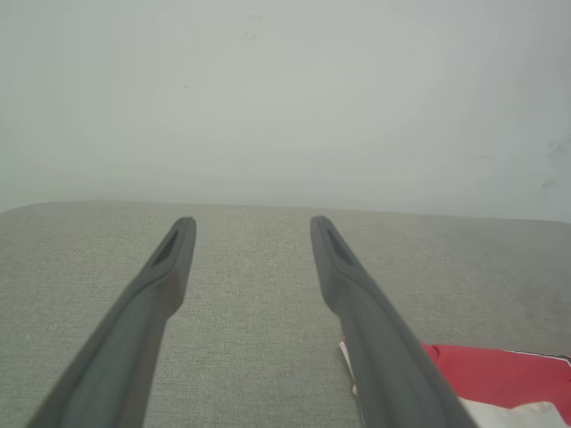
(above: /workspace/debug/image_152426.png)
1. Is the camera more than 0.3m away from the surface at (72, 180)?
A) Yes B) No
A) Yes
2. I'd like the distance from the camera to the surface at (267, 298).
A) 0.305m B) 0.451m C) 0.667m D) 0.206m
A) 0.305m
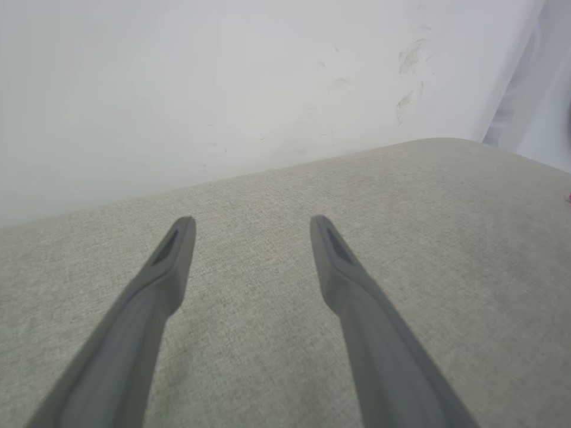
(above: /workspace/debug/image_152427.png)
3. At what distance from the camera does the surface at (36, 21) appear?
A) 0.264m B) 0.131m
A) 0.264m
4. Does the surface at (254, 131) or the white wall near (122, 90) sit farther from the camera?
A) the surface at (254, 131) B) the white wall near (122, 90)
A) the surface at (254, 131)
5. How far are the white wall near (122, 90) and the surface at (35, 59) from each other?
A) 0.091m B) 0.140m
A) 0.091m
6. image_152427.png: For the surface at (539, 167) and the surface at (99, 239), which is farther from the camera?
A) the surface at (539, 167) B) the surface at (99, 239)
A) the surface at (539, 167)
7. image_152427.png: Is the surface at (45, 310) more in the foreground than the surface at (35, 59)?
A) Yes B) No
A) Yes
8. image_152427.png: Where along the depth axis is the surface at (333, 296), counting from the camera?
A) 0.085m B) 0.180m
A) 0.085m
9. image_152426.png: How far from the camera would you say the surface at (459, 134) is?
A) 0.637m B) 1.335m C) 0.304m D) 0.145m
A) 0.637m
